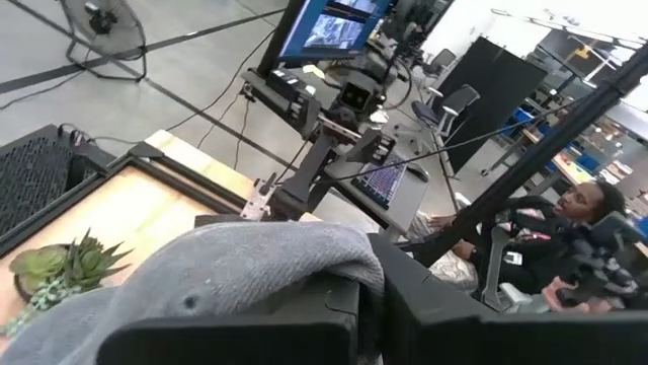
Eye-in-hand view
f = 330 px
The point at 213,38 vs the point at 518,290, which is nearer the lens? The point at 518,290.
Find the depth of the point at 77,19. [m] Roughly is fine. 2.2 m.
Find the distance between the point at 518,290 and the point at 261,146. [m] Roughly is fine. 2.1 m.
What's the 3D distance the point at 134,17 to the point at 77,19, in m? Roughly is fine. 0.4 m.
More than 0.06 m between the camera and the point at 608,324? No.
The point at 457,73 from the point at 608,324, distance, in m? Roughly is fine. 5.4 m.
